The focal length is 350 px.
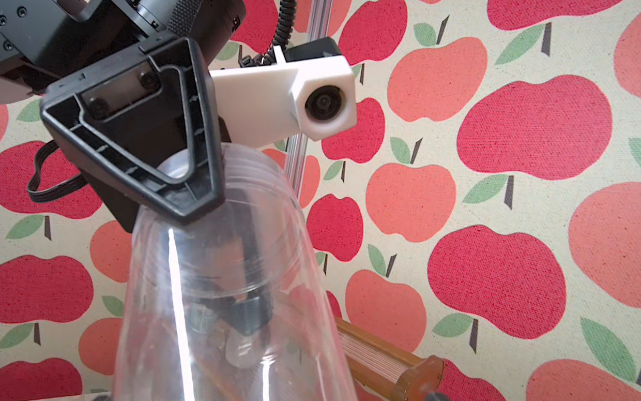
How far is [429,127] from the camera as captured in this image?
0.682m

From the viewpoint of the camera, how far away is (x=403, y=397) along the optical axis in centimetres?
34.3

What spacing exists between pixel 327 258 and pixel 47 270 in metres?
0.595

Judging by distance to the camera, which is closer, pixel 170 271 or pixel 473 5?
pixel 170 271

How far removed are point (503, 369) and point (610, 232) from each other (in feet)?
0.689

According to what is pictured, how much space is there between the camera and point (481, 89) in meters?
0.625

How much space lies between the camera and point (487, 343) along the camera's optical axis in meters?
0.544

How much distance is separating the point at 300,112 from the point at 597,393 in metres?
0.501

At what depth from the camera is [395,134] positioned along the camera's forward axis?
733 millimetres

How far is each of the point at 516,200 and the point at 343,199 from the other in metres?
0.342

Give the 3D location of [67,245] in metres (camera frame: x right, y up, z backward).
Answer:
(-0.514, -0.085, -0.626)

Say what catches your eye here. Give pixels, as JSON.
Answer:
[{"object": "jar wall", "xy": [223, 348]}]

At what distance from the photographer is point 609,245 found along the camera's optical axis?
0.475m

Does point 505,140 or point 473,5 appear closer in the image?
point 505,140

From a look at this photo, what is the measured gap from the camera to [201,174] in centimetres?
9.9

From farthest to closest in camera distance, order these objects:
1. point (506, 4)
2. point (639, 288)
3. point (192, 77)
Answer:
point (506, 4), point (639, 288), point (192, 77)

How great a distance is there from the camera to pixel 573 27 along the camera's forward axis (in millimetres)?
548

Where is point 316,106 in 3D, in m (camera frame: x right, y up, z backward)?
(-0.004, 0.043, -0.174)
